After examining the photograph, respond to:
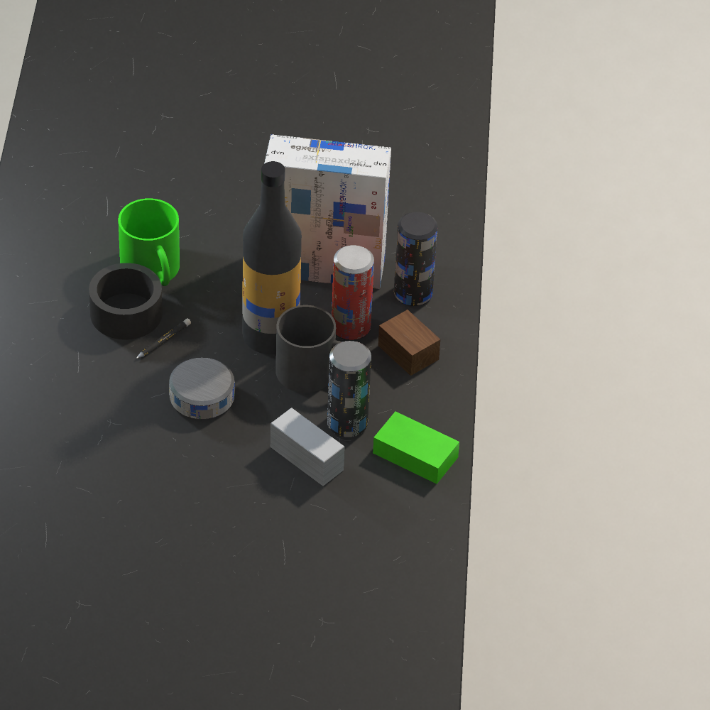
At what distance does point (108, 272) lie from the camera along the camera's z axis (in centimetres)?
370.3

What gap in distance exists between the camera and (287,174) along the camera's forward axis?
3631 millimetres

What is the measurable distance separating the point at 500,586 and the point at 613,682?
0.253 m

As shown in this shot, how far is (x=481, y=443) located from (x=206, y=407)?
1.125 m

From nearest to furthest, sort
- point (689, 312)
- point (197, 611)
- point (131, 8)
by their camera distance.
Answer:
1. point (197, 611)
2. point (131, 8)
3. point (689, 312)

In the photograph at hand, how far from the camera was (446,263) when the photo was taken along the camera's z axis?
12.481 ft

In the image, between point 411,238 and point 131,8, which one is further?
point 131,8

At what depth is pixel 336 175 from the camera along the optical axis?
362.1 centimetres

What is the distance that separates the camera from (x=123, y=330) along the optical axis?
367.2 cm

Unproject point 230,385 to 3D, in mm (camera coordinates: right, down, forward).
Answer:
(-162, 39, 3587)

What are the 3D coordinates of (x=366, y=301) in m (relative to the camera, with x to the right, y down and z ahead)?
(0.015, -0.071, 3.648)

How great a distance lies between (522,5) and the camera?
5.406m

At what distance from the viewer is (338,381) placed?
11.488 feet

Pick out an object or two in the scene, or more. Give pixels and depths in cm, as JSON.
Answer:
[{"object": "can", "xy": [352, 292], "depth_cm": 362.5}, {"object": "pen", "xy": [164, 338], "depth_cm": 367.8}]

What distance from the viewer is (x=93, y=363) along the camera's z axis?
11.988ft

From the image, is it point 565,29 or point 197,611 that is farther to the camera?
point 565,29

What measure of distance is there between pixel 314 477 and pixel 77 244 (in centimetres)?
53.5

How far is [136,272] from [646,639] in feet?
3.715
